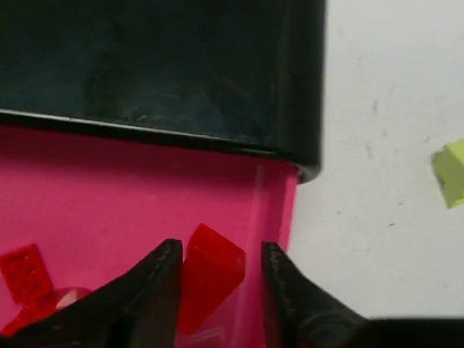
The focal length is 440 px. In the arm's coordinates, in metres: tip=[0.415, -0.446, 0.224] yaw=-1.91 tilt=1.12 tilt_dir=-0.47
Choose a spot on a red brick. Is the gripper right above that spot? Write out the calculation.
Red brick: at (216, 281)
Spot straight below the gripper: (220, 250)
Offset right in the image ≈ -0.001 m
Offset up in the image ≈ -0.011 m
Image right, in the arm's axes = (cos(yaw), sin(yaw)) = (cos(-1.91), sin(-1.91)) = (-0.333, -0.943)
Image up, in the arm's axes = (-sin(yaw), cos(yaw)) = (0.943, -0.333)
Move = offset right × image right + offset up × image up = -0.001 × (-0.333, -0.943) + (-0.011) × (0.943, -0.333) = (-0.010, 0.005) m
New position = tip + move = (0.415, -0.446) + (-0.010, 0.005) = (0.405, -0.441) m
Distance to move = √((-0.010)² + 0.005²) = 0.011 m
Lined up (within 0.02 m)? 0.011 < 0.02, so yes
